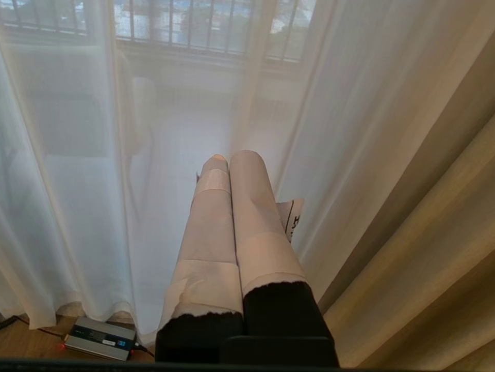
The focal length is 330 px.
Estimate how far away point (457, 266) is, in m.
0.49
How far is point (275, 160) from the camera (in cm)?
60.0
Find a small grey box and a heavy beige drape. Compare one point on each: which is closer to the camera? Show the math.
Small grey box: pixel (100, 338), depth ≈ 110.0 cm
Heavy beige drape: pixel (464, 206), depth ≈ 47.0 cm
Comparison: 47.0 < 110.0
Answer: heavy beige drape
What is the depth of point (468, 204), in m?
0.46
